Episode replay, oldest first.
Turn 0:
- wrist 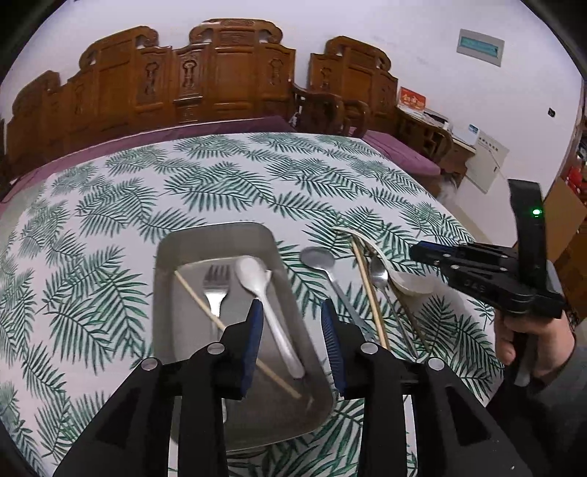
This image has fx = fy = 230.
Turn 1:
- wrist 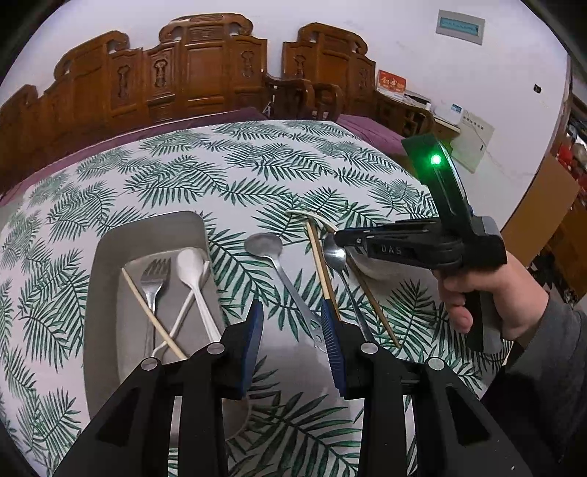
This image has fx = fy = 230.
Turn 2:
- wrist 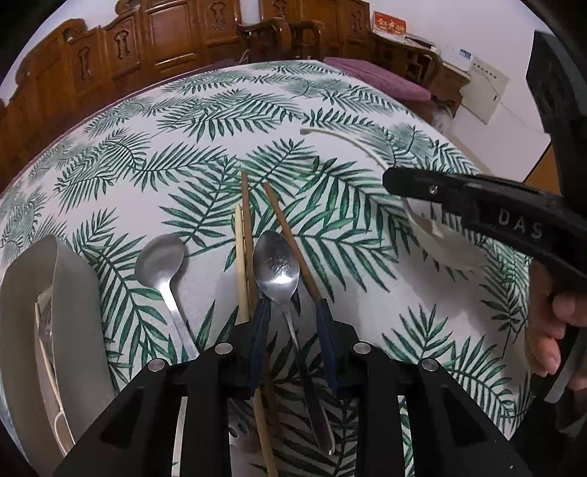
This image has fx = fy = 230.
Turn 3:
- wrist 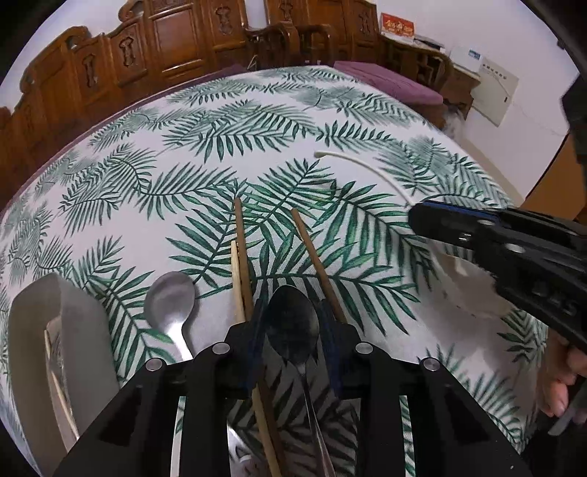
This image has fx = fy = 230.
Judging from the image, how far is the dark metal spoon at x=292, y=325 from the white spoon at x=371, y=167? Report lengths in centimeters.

18.0 cm

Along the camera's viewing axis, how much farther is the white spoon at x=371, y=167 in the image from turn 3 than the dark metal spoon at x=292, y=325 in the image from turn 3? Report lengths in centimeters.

10.4 cm

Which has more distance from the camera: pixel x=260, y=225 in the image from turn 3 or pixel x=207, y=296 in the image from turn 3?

Pixel x=260, y=225 in the image from turn 3

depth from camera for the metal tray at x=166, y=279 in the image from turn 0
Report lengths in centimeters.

20.8 cm

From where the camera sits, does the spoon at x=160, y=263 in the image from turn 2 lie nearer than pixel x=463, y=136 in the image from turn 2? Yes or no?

Yes

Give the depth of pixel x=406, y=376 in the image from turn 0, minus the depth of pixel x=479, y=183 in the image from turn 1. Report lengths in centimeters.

-114.3 cm

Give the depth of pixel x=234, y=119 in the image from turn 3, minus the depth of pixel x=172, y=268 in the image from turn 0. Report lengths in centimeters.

3.9 cm

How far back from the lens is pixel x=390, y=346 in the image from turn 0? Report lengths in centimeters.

21.5 cm

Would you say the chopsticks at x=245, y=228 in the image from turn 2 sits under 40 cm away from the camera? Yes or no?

Yes

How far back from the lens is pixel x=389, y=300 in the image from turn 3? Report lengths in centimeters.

14.3 cm

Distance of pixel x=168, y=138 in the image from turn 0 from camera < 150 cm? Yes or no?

Yes

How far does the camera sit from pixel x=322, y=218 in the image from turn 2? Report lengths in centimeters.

17.3 cm

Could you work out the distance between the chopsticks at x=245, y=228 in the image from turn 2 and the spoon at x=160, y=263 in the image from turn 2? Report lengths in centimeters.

7.0 cm

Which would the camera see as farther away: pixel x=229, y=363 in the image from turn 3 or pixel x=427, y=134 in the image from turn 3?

Pixel x=427, y=134 in the image from turn 3

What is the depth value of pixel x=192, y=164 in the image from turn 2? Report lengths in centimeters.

20.1 cm

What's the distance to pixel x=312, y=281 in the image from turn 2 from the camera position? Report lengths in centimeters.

14.6 cm

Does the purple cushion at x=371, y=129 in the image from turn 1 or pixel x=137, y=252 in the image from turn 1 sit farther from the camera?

The purple cushion at x=371, y=129 in the image from turn 1

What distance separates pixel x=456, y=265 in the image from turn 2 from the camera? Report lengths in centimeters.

11.6 cm

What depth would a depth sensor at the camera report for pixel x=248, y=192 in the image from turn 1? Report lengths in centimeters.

33.6 cm

